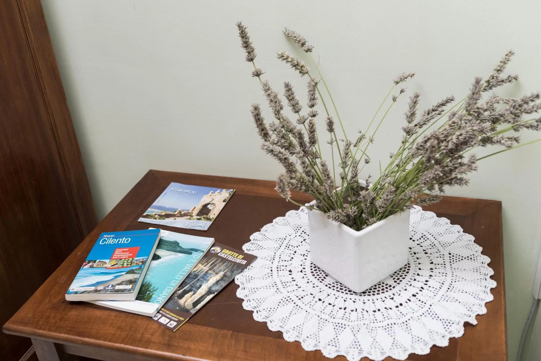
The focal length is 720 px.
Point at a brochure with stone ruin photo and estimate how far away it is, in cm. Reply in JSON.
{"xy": [202, 284], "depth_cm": 133.0}
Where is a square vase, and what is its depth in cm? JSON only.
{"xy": [358, 248], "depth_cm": 122.0}
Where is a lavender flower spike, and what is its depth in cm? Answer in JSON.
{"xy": [246, 42], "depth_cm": 123.4}
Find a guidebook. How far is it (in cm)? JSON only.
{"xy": [164, 272], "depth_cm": 136.4}
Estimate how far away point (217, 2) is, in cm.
150.1
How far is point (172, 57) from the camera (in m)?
1.601
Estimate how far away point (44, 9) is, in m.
1.635
